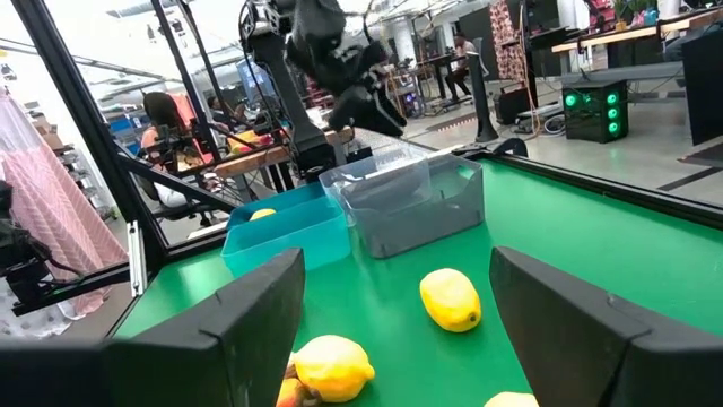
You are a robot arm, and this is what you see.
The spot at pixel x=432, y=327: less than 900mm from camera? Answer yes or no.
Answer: Yes
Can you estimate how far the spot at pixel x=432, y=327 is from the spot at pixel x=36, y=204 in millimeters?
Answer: 3463
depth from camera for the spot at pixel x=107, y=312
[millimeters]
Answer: 2814
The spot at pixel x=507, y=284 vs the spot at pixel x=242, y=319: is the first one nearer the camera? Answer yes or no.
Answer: No
